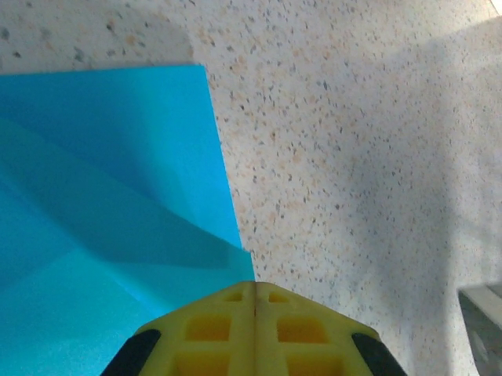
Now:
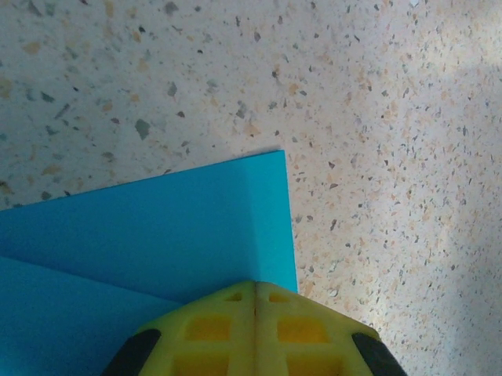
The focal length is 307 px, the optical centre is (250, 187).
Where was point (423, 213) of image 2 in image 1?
[292, 154]
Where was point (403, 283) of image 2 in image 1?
[282, 216]
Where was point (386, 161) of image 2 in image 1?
[241, 106]
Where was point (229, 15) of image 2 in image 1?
out of view
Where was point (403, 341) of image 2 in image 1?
[293, 271]
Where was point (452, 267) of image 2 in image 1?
[337, 206]
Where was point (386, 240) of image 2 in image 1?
[255, 176]
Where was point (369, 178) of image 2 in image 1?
[226, 120]
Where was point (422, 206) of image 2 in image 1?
[290, 148]
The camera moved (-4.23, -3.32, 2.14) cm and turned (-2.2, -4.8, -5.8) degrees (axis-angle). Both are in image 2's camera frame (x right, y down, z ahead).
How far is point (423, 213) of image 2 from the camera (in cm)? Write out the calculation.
Match in image 1: (292, 154)
Lens distortion: small
With the camera's turn undone = (292, 154) rotated by (2.2, 4.8, 5.8) degrees = (323, 147)
Parallax in x = 323 - 423 = -100 px
Pixels from centre = 323 - 250 = 73 px
Depth = (focal length · move right - pixels from centre · move ahead) / parallax = (307 · (-4.23) - 73 · 2.14) / (-100) = (-1298.61 - 156.22) / (-100) = -1454.83 / (-100) = 14.5 cm
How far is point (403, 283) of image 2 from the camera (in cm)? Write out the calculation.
Match in image 1: (282, 216)
Lens distortion: small
With the camera's turn undone = (282, 216) rotated by (2.2, 4.8, 5.8) degrees = (306, 209)
Parallax in x = 306 - 403 = -97 px
Pixels from centre = 306 - 250 = 56 px
Depth = (focal length · move right - pixels from centre · move ahead) / parallax = (307 · (-4.23) - 56 · 2.14) / (-97) = (-1298.61 - 119.84) / (-97) = -1418.45 / (-97) = 14.6 cm
